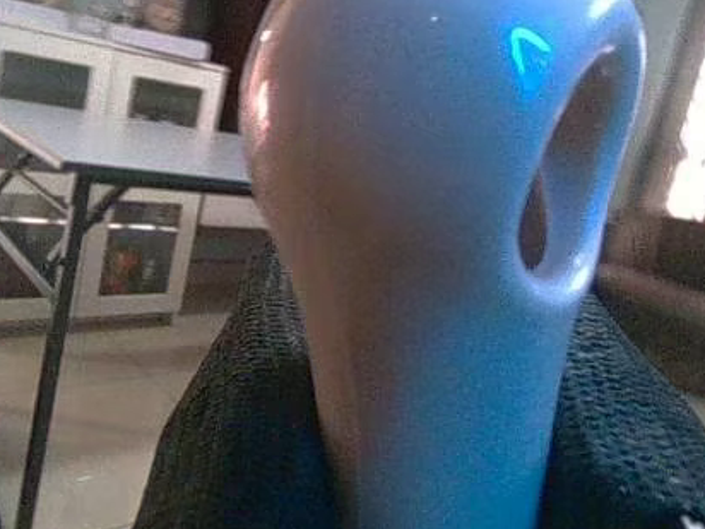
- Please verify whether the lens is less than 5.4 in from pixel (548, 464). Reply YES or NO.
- YES
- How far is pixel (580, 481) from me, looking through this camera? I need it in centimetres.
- about 6.4 cm
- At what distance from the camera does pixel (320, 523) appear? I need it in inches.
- about 2.5 in
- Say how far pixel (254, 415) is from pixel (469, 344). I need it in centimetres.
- about 2.1 cm
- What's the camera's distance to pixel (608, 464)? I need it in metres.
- about 0.063 m
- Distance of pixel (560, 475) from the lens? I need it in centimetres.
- about 6.6 cm
